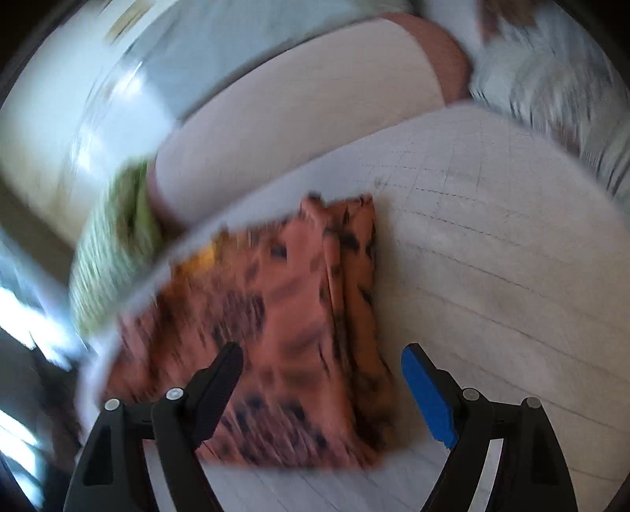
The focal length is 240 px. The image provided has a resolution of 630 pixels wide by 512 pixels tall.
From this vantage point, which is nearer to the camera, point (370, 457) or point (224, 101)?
point (370, 457)

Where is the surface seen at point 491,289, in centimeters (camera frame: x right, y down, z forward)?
(12.6, 1.0, 14.6)

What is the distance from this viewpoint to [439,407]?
0.070 m

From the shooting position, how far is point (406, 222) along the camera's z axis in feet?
0.707

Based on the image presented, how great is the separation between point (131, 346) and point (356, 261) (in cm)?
36.7

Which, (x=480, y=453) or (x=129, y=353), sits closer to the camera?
(x=480, y=453)

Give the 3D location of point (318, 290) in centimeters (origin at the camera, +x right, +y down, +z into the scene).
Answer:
(0.0, 1.1, 17.6)

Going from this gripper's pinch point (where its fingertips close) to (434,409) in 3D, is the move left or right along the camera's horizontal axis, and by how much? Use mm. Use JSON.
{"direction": "right", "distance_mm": 42}

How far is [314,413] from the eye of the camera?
13.7cm

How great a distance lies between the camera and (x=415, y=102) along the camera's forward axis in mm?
317

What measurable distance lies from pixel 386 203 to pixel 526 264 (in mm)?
153

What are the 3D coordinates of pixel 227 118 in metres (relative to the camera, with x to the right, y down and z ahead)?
(-0.170, -0.294, 0.364)

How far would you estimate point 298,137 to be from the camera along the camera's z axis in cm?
37.4

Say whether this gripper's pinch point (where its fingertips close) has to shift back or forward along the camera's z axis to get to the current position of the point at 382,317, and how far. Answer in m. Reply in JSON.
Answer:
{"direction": "forward", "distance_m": 0.050}

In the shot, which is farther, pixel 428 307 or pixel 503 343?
pixel 428 307

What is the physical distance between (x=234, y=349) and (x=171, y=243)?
530mm

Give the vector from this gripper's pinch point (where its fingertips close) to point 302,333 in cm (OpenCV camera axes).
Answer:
(-1.2, 0.4, 3.8)

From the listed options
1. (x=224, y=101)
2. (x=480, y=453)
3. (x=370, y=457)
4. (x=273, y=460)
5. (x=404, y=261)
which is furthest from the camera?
(x=224, y=101)

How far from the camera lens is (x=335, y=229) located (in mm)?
205

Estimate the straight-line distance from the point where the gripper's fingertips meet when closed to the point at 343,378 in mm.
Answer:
32

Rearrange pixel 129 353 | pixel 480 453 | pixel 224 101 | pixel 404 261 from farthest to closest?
pixel 224 101
pixel 129 353
pixel 404 261
pixel 480 453

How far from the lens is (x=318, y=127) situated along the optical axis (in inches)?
14.22

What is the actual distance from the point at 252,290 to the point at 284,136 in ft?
0.994

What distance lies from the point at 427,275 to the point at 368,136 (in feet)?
0.934

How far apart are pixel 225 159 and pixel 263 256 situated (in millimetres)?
295

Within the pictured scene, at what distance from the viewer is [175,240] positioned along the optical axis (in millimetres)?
511

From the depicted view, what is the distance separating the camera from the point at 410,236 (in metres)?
0.205
